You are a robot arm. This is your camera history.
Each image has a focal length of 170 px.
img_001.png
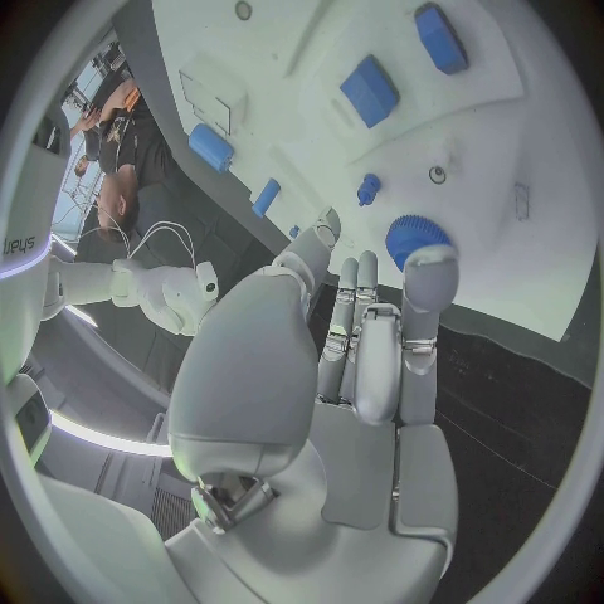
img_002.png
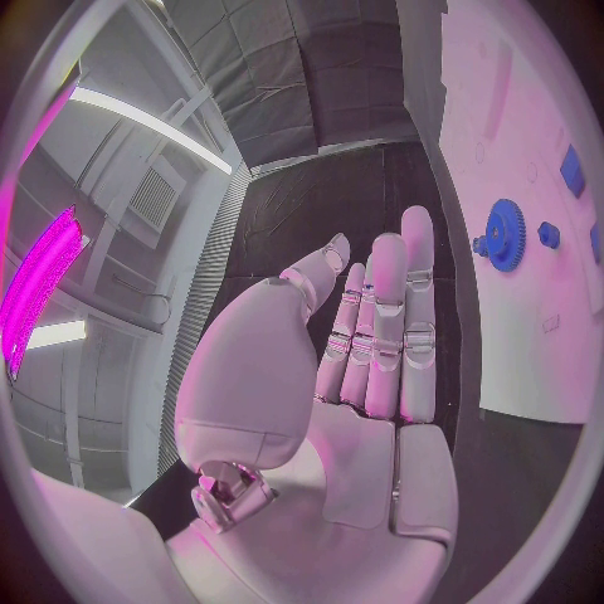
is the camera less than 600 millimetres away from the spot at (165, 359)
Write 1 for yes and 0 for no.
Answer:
0
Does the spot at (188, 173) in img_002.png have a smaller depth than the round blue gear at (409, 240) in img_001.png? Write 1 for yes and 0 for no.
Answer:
0
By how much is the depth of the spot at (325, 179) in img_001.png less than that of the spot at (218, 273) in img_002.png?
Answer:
1138 millimetres
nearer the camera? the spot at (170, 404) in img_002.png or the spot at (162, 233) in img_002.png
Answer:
the spot at (170, 404) in img_002.png
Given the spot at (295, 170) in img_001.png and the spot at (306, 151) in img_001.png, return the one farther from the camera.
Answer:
the spot at (295, 170) in img_001.png
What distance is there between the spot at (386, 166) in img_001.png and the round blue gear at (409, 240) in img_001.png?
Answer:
51 millimetres
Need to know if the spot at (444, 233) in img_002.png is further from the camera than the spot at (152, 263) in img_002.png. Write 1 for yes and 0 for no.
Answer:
0
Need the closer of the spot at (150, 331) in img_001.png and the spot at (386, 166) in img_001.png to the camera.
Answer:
the spot at (386, 166) in img_001.png
